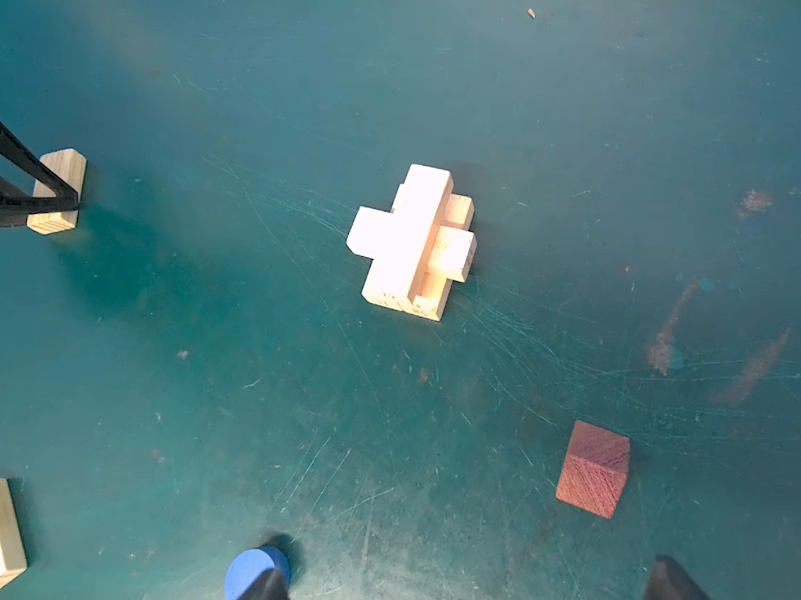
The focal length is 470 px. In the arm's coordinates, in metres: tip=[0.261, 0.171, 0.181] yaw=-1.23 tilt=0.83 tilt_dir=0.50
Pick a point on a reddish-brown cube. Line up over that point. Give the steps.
Reddish-brown cube: pixel (593, 469)
Spot straight below the gripper: (496, 538)
Offset right in the picture: about 0.051 m
Offset up in the picture: about 0.031 m
Picture right, in the arm's axes = (cos(yaw), sin(yaw)) = (cos(-1.23), sin(-1.23)) = (0.334, -0.942)
Picture up, in the arm's axes = (-sin(yaw), cos(yaw)) = (0.942, 0.334)
Move = offset right * picture right + offset up * picture up = 0.051 * (0.334, -0.942) + 0.031 * (0.942, 0.334) = (0.046, -0.038) m
Target = tip + move = (0.261, 0.171) + (0.046, -0.038) = (0.307, 0.133) m
Distance to move = sqrt(0.046^2 + (-0.038)^2) = 0.060 m
Lined up already (within 0.02 m)? 0.060 >= 0.02, so no
